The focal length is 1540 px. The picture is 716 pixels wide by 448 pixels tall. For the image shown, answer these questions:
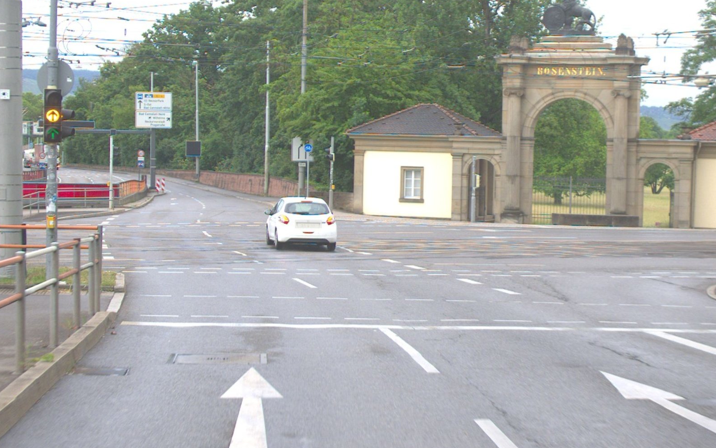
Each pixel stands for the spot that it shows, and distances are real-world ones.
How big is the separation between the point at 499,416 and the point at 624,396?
1865 millimetres

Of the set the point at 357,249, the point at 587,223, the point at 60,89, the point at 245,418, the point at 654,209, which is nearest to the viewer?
the point at 245,418

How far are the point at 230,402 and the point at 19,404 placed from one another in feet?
6.78

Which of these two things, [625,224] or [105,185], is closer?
[625,224]

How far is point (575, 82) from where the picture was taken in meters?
72.3

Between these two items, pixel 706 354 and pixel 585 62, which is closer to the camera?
pixel 706 354

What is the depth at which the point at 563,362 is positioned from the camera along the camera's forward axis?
52.3ft

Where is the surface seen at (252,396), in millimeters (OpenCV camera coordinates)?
(-868, 1415, 12769)

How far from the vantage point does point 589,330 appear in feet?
66.3

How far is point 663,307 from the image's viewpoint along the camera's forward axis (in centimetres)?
2624

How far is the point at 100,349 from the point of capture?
15220mm

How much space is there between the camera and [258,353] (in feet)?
53.3

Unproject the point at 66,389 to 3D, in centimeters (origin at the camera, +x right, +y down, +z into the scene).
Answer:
(-238, 134, 1266)

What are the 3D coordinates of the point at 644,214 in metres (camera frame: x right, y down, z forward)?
(13.27, -0.44, 71.52)

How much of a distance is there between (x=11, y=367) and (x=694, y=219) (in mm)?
60369

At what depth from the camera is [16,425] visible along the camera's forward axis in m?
10.2

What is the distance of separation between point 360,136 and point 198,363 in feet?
205

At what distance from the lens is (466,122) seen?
7707cm

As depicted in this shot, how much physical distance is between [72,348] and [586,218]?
50442mm

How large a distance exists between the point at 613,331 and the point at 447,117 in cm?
5829

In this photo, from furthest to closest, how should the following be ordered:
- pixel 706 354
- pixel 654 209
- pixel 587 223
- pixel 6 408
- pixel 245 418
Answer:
pixel 654 209
pixel 587 223
pixel 706 354
pixel 245 418
pixel 6 408

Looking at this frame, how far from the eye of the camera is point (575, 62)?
71.9 m

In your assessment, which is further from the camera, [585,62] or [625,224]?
[585,62]
